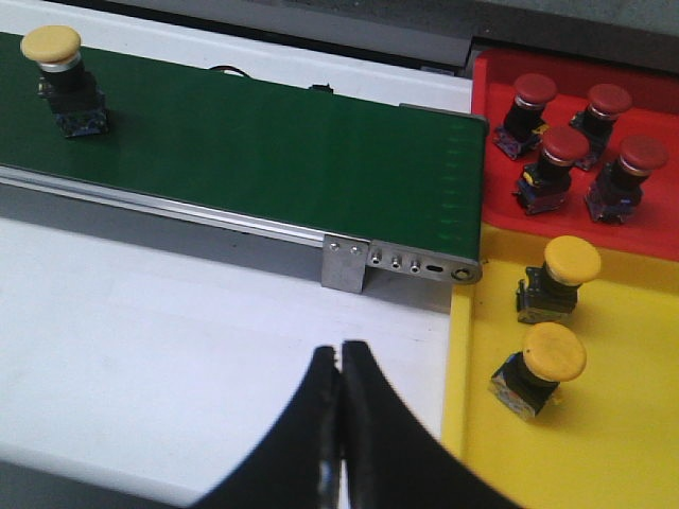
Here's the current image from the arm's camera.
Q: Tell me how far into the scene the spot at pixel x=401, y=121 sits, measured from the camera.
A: about 44.4 centimetres
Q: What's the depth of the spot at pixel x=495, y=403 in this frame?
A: about 37.7 centimetres
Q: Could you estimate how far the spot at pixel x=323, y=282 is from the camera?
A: about 42.3 centimetres
